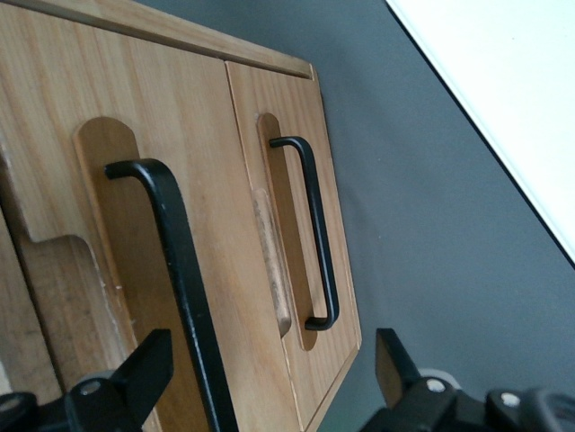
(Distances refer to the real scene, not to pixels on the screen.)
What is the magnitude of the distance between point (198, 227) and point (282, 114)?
0.151 meters

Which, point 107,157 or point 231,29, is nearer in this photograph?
point 107,157

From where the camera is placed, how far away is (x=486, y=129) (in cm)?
32.2

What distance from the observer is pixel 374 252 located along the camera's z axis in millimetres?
411

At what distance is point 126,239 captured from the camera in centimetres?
16.1

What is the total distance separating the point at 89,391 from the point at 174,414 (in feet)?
0.313

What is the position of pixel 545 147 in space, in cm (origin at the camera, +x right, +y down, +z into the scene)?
(22.6, -6.1, 30.4)

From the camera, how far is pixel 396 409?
80mm

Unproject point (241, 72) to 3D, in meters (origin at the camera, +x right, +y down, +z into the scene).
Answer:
(-0.038, -0.110, 0.264)

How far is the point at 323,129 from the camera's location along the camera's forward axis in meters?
0.392

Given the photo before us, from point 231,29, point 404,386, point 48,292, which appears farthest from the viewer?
point 231,29

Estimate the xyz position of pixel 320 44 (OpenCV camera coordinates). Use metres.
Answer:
(0.032, -0.189, 0.380)

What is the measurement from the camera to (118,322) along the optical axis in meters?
0.158

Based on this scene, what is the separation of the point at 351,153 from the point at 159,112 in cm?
24.8

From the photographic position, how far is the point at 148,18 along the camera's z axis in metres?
0.191

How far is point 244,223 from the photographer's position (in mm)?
250

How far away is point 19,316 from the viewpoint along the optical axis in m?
0.127

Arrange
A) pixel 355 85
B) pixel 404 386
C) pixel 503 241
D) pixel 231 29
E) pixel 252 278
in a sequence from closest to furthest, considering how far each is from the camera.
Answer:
pixel 404 386
pixel 252 278
pixel 503 241
pixel 355 85
pixel 231 29

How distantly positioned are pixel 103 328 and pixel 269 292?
0.432 ft

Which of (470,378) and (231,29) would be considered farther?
(231,29)

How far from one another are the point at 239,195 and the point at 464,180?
0.233m

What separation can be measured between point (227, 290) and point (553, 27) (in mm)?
334
